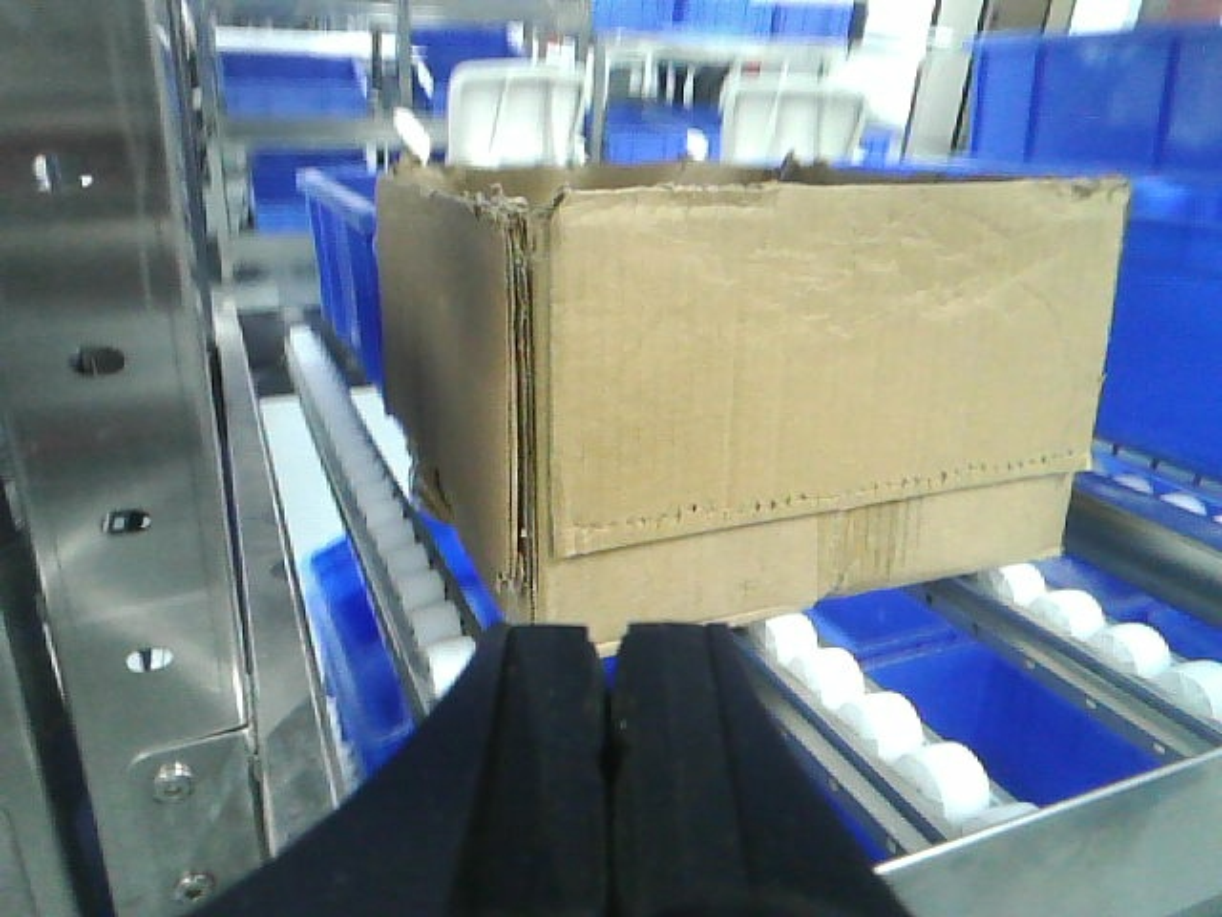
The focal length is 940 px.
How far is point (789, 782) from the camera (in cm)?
8.1
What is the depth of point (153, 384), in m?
0.254
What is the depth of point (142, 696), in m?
0.301
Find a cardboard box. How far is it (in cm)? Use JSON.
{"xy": [694, 392], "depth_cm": 37.7}
